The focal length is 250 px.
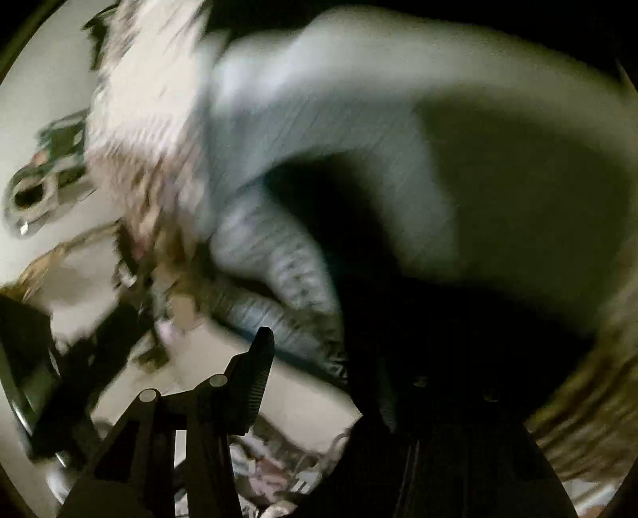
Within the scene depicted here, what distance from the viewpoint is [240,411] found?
0.067m
